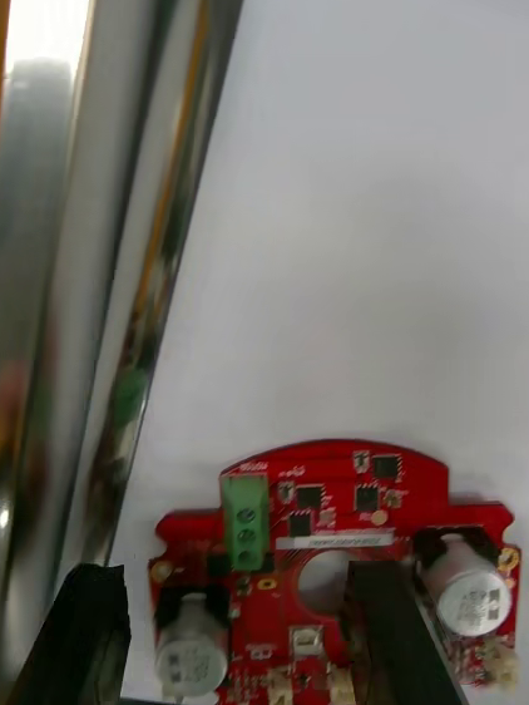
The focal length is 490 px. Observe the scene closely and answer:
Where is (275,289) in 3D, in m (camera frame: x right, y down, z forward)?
(0.002, -0.013, 0.104)

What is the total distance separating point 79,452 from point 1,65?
7.0 cm

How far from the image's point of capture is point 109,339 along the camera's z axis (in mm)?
96

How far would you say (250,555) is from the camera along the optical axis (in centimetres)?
10.7

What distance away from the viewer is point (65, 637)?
82 mm

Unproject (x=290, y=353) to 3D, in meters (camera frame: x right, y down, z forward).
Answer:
(0.006, 0.000, 0.109)

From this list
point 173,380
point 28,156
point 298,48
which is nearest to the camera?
point 28,156

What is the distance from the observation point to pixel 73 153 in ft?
0.22

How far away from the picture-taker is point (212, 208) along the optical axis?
0.319 ft

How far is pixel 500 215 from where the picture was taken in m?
0.10

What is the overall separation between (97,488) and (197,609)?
37mm

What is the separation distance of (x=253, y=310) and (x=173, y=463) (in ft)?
0.14

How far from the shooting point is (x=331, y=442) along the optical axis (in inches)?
4.58

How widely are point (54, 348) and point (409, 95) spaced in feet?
0.26

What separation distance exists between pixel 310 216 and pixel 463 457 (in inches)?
2.72

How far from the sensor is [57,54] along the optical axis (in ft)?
0.21

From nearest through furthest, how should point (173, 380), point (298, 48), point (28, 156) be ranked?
point (28, 156)
point (298, 48)
point (173, 380)

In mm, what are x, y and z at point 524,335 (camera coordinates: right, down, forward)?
(58, -4, 111)

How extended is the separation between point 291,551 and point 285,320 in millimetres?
57

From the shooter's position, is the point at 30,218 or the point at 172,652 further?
the point at 172,652

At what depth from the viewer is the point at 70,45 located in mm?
63

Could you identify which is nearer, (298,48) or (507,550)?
(298,48)

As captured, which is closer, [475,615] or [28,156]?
[28,156]
